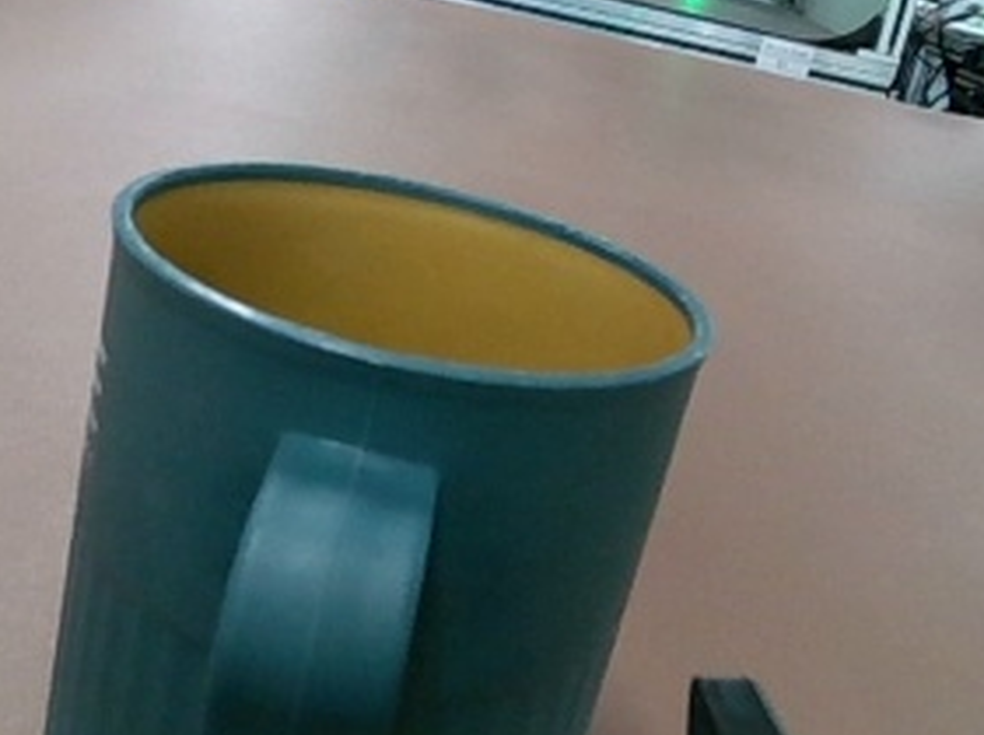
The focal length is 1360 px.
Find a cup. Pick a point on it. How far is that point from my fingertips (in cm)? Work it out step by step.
Where the fingertips would meet: at (293, 703), depth ≈ 16.4 cm
Cup: at (386, 411), depth ≈ 14.2 cm
Forward = object depth - fingertip depth = 14.2 - 16.4 = -2.2 cm
Right of the fingertips ≈ 1.1 cm
Down from the fingertips ≈ -3.9 cm
Distance = √(forward² + right² + down²) = √((-2.2)² + 1.1² + (-3.9)²) = 4.6 cm
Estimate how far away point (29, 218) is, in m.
0.469
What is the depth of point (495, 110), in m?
0.867
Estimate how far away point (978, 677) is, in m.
0.297
